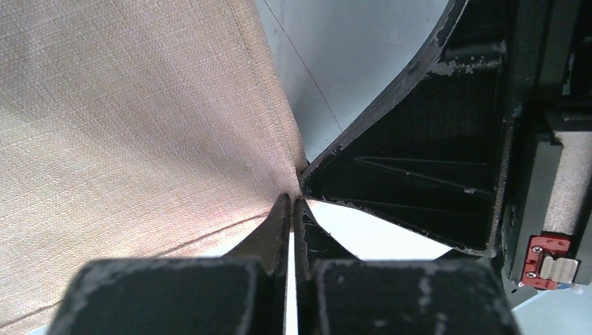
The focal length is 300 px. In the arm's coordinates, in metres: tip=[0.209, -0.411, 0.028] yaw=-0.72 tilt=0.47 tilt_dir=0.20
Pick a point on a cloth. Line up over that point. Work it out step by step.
Cloth: at (153, 156)
Where the gripper would land: (287, 190)
Gap right in the picture ~ -0.060 m
Gap up in the picture ~ 0.030 m
Picture right, in the arm's axes = (cos(yaw), sin(yaw)) = (cos(-0.72), sin(-0.72)) = (0.752, -0.659)
Picture up, in the arm's axes = (-sin(yaw), cos(yaw)) = (0.659, 0.752)
Move = gap right * picture right + gap up * picture up = -0.060 * (0.752, -0.659) + 0.030 * (0.659, 0.752) = (-0.025, 0.062) m
New position = tip + move = (0.209, -0.411) + (-0.025, 0.062) = (0.184, -0.349) m
Distance to move = sqrt((-0.025)**2 + 0.062**2) = 0.067 m
Lined up already (within 0.02 m)? 0.067 >= 0.02, so no
